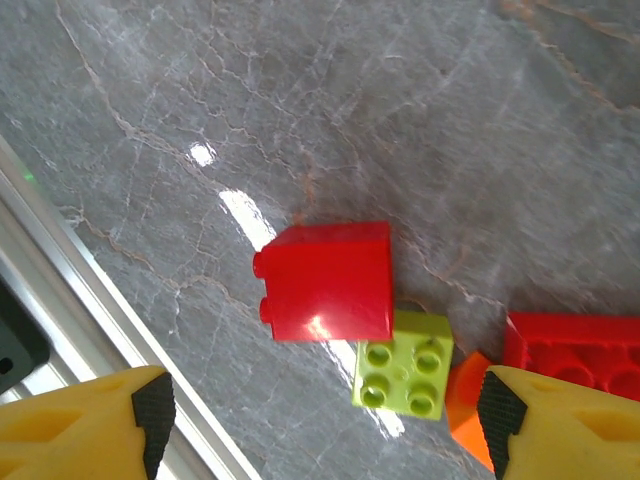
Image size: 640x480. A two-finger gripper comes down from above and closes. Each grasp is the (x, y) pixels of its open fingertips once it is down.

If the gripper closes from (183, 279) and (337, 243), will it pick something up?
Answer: No

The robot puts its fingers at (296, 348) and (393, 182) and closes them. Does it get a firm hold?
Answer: Yes

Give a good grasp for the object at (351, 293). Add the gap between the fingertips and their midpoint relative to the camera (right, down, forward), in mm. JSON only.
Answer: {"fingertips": [[241, 263], [431, 270]], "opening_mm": 70, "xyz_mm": [3, 11, 141]}

